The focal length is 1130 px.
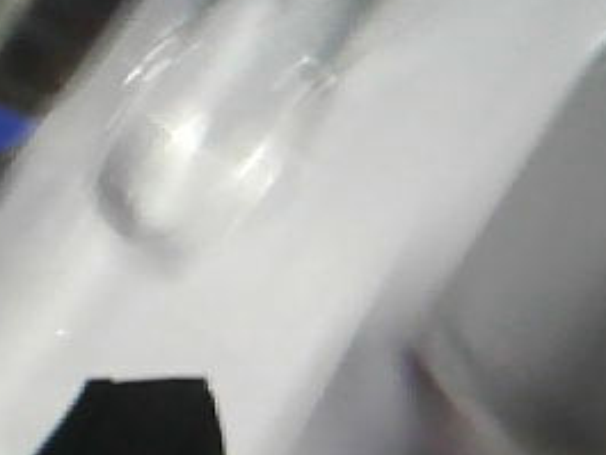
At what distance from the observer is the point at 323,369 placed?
0.20 m

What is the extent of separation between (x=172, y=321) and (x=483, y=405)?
11.2 cm

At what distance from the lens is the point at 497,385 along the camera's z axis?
160 millimetres

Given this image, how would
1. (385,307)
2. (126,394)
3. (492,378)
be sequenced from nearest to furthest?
(126,394) → (492,378) → (385,307)

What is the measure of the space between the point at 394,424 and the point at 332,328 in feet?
0.10

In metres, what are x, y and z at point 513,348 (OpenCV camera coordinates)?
(0.030, 0.017, 0.159)

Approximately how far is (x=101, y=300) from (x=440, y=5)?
128 mm

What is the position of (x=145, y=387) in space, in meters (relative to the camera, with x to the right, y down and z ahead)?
(-0.015, 0.015, 0.112)

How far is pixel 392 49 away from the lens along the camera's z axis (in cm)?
23.3

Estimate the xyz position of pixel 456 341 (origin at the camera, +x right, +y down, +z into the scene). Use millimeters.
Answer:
(23, 17, 170)

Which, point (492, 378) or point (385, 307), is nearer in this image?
point (492, 378)

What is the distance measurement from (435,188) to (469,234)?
0.02 m

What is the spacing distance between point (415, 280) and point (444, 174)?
0.02 meters

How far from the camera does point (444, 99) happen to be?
0.21 m

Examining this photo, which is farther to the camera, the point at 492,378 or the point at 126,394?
the point at 492,378

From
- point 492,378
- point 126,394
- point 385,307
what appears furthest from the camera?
point 385,307

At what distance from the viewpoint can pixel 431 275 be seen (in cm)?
18.5

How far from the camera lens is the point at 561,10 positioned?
0.612ft

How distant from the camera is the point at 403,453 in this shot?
0.571 ft

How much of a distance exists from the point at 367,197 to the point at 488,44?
3.7cm

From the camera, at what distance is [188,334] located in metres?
0.25

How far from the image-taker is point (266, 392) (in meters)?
0.21
